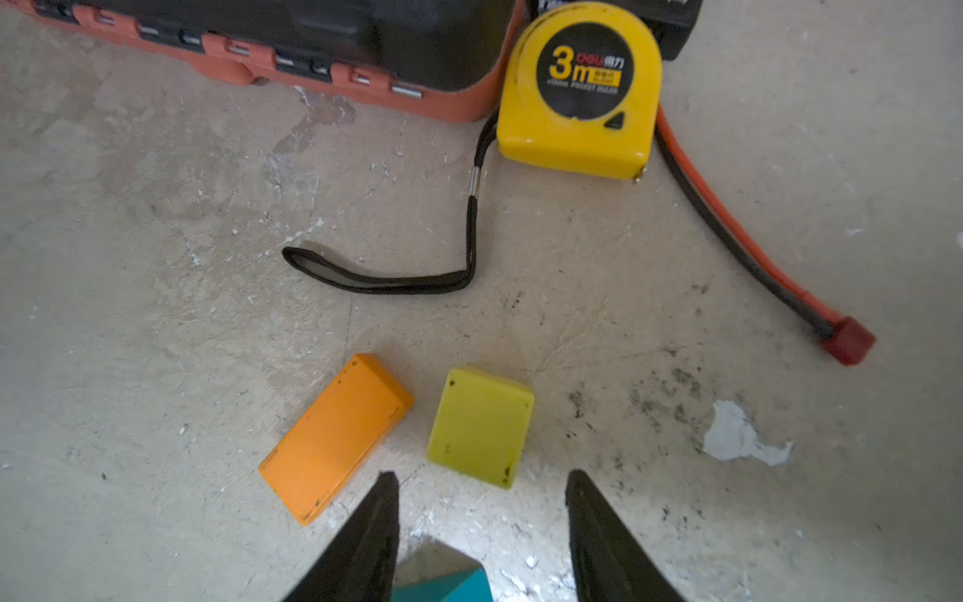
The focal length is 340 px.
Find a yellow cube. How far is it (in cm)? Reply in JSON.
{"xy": [479, 429], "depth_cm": 11.1}
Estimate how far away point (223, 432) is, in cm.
15.0
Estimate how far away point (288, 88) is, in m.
0.168
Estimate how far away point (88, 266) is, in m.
0.168
